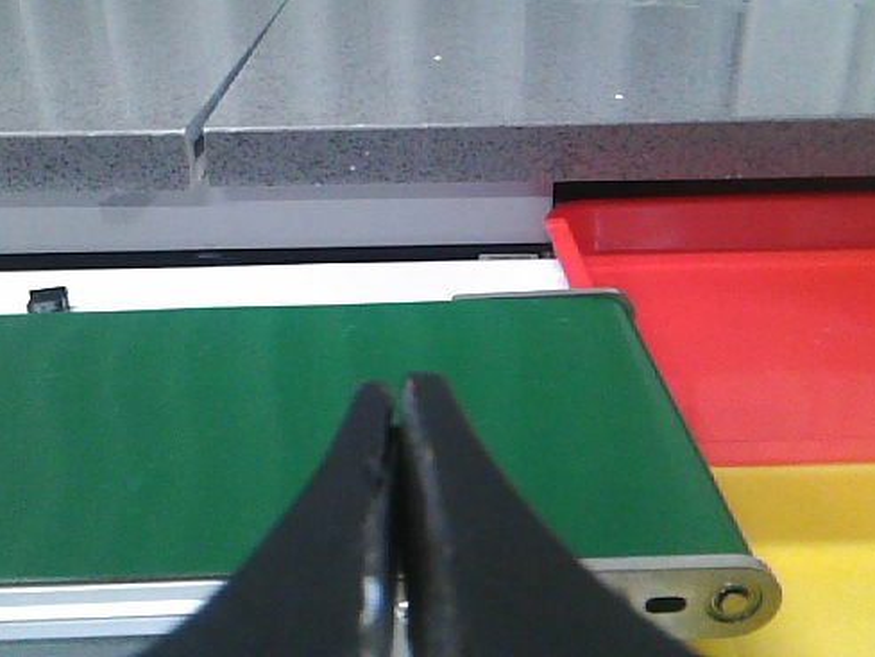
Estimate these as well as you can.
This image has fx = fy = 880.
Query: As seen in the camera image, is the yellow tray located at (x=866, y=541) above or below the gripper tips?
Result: below
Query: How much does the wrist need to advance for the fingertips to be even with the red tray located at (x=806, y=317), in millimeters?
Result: 344
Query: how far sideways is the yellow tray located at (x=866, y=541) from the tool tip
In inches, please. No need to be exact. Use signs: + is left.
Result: -7
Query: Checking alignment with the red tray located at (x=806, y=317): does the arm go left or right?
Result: right
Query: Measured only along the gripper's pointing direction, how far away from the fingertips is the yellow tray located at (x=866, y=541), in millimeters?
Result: 176
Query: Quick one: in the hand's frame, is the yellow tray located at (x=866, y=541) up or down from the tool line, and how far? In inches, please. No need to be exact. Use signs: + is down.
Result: 7
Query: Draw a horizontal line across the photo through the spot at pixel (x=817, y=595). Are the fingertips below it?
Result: no
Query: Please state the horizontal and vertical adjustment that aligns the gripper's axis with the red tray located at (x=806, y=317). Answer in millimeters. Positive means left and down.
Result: -224, 160
